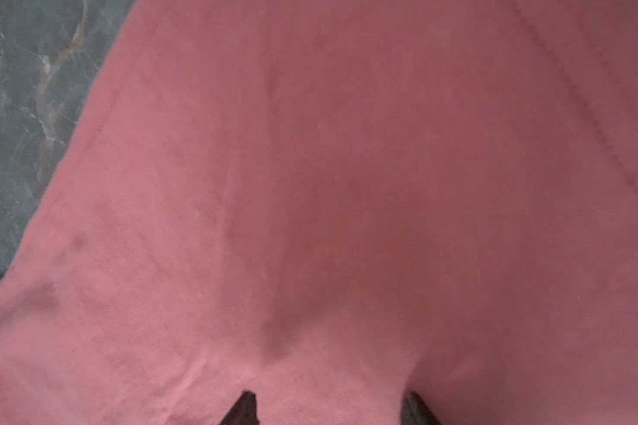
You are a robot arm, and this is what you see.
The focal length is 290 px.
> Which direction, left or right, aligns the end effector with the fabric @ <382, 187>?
right
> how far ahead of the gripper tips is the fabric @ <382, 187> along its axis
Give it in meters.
0.02 meters
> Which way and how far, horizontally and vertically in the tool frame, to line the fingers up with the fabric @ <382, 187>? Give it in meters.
right by 0.02 meters, up by 0.06 meters
